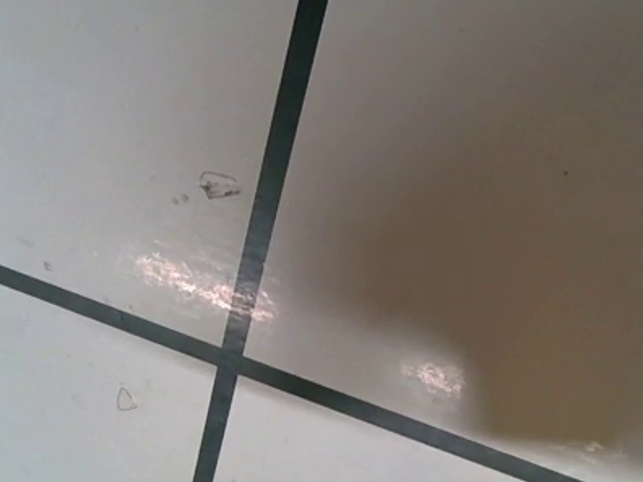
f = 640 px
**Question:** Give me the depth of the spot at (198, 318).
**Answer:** around 0.110 m

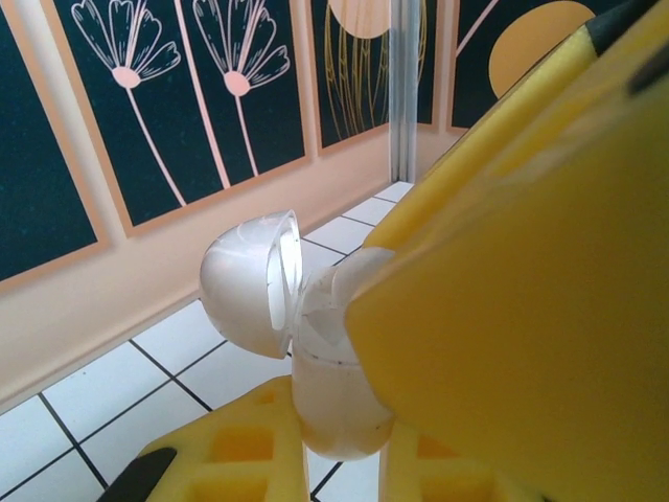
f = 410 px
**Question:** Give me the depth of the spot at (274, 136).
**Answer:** around 0.636 m

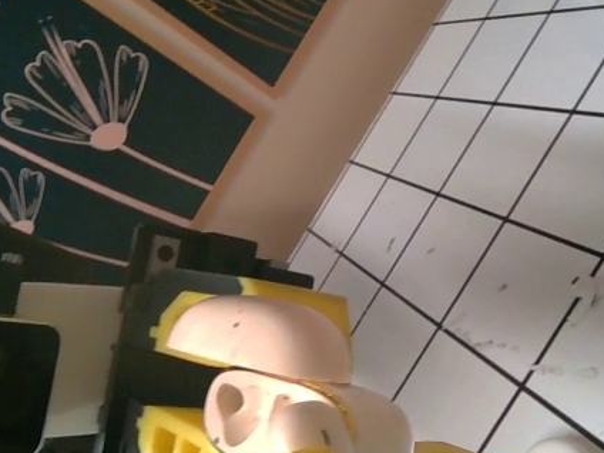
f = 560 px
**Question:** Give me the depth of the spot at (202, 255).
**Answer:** around 0.204 m

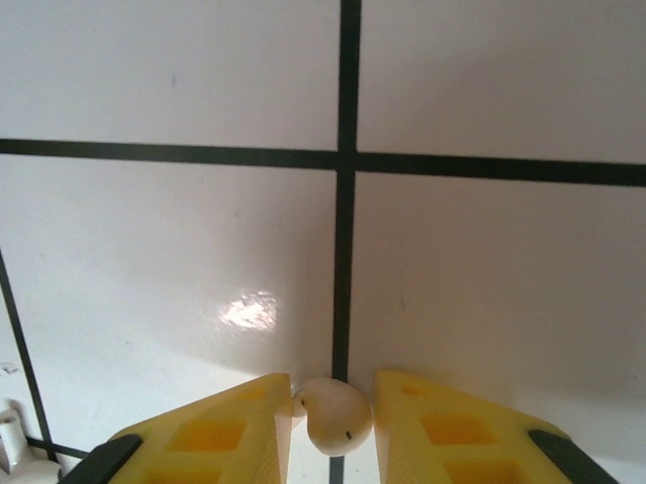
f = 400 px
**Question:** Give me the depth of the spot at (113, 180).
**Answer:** around 0.094 m

